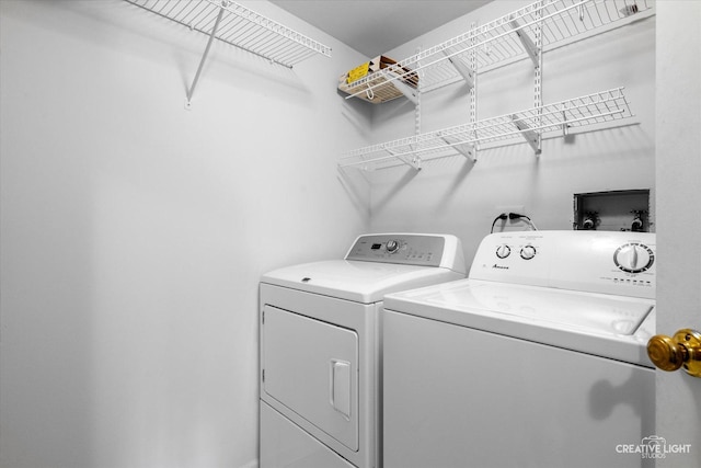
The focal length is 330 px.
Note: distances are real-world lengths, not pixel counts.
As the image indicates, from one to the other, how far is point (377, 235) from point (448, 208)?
0.44 meters

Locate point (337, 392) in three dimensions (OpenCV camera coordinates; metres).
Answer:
(-0.05, 0.58, 1.18)

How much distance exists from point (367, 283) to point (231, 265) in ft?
2.47

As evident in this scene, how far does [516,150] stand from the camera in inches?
64.0

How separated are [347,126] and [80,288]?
1.65 m

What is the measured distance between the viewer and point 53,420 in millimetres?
1140

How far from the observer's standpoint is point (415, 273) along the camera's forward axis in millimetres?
1341

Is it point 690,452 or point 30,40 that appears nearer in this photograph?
point 690,452

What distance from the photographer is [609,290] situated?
1.05 meters

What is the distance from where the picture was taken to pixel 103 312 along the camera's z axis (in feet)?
4.08

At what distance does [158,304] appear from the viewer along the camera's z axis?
1.38 m

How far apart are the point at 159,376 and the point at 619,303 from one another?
1695mm

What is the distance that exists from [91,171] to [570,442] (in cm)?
166

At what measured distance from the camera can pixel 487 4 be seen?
1721mm

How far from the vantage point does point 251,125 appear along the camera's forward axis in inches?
66.0

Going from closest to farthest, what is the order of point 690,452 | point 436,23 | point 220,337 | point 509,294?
point 690,452 → point 509,294 → point 220,337 → point 436,23

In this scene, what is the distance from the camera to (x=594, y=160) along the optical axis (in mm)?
1388

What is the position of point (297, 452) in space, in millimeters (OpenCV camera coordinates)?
(-228, 935, 1396)

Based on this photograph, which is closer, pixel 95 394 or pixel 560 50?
pixel 95 394

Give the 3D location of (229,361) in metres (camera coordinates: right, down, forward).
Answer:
(-0.59, 0.62, 1.58)

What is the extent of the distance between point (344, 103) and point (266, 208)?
929 mm

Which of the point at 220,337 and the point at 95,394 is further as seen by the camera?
the point at 220,337

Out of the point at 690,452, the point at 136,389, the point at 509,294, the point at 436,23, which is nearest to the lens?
the point at 690,452
